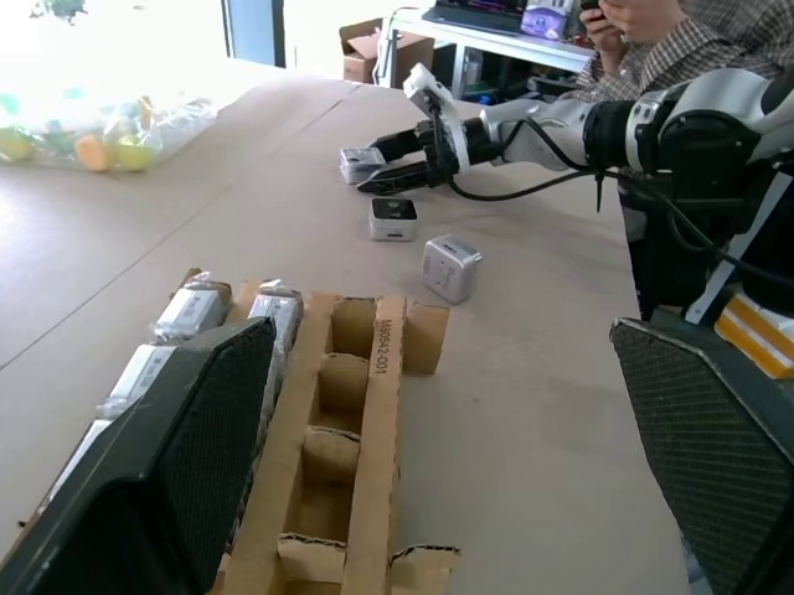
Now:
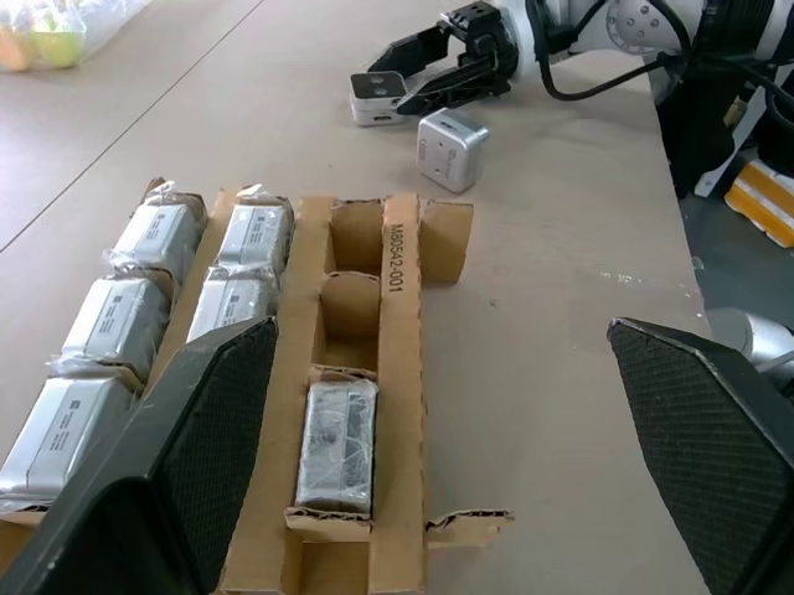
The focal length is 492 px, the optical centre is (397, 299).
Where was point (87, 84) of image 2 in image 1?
[151, 187]
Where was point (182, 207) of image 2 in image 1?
[215, 293]
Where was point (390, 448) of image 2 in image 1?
[363, 496]
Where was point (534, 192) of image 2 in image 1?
[510, 306]
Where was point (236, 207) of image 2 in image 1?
[258, 296]
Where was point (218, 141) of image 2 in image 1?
[252, 242]
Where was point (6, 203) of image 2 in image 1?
[75, 277]
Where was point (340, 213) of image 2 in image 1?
[341, 307]
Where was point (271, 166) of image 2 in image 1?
[292, 266]
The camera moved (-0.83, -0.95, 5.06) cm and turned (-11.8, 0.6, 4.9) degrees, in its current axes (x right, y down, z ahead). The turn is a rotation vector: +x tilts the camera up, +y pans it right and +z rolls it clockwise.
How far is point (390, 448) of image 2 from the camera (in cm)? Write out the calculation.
Same point in image 1: (363, 496)
Lens distortion: small
Without the rotation = (363, 496) rotated by (11.8, -0.6, -4.9) degrees = (372, 388)
Shift in y = 388 − 448 = -60 px
Pixels from centre = 388 − 299 = 89 px
Depth = (focal length × move down − pixels from centre × move ahead) / shift = (492 × (-0.95) − 89 × 5.06) / (-60) = (-467.4 − 450.34) / (-60) = -917.74 / (-60) = 15.3 cm
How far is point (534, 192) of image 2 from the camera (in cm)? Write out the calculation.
Same point in image 1: (510, 306)
Lens distortion: small
Without the rotation = (510, 306) rotated by (11.8, -0.6, -4.9) degrees = (503, 194)
Shift in x = 503 − 534 = -31 px
Pixels from centre = 503 − 397 = 106 px
Depth = (focal length × move right − pixels from centre × move ahead) / shift = (492 × (-0.83) − 106 × 5.06) / (-31) = (-408.36 − 536.36) / (-31) = -944.72 / (-31) = 30.5 cm
